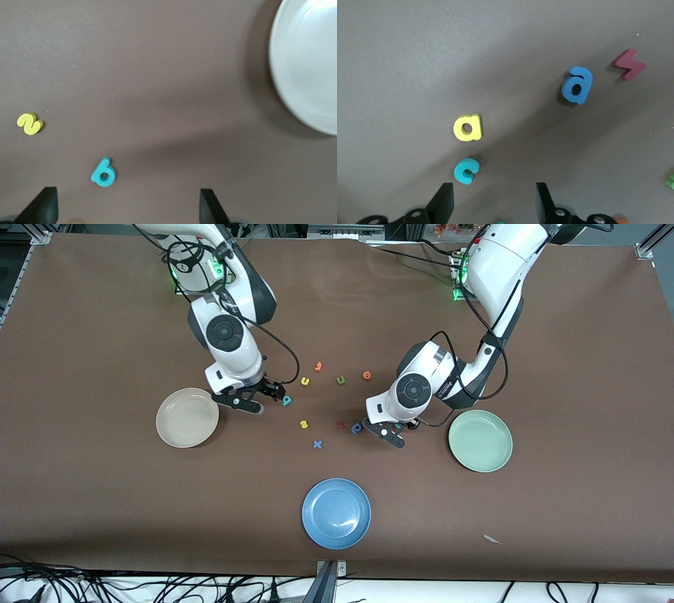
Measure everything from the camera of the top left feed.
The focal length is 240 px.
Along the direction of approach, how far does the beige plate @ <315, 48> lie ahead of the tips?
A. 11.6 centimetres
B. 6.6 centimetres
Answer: A. 11.6 centimetres
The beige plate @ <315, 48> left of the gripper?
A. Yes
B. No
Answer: B. No
